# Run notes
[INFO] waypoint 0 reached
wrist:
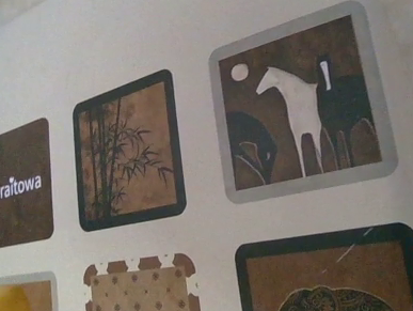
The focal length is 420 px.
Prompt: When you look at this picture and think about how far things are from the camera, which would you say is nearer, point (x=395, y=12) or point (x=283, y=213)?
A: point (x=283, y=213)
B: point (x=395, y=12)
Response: A

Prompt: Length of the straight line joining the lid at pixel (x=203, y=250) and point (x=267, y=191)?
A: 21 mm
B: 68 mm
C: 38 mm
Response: A

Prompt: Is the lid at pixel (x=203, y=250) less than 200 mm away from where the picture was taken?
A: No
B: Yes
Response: B

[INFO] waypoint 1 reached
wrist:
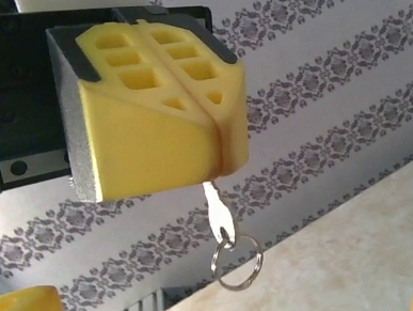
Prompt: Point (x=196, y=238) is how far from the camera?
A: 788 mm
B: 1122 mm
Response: A

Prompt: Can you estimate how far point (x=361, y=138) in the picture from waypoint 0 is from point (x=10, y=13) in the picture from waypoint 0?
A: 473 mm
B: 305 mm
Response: B

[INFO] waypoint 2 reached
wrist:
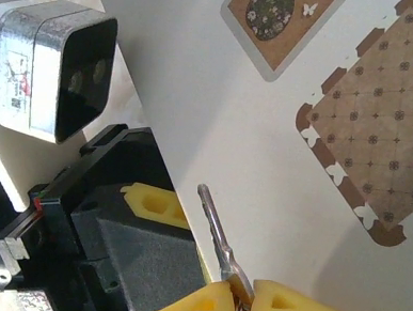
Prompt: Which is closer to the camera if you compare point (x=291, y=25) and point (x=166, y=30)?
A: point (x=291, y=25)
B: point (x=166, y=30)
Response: A

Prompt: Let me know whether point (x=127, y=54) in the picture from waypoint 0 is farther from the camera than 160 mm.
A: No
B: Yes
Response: A

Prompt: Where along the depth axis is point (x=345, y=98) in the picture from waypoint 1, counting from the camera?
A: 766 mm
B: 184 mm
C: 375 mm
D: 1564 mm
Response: A

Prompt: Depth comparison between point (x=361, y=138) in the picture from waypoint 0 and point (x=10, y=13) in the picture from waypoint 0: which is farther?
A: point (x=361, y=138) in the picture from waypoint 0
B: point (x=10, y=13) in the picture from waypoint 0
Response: B

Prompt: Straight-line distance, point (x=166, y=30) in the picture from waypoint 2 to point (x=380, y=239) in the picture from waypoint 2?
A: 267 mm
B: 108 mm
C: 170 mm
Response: B

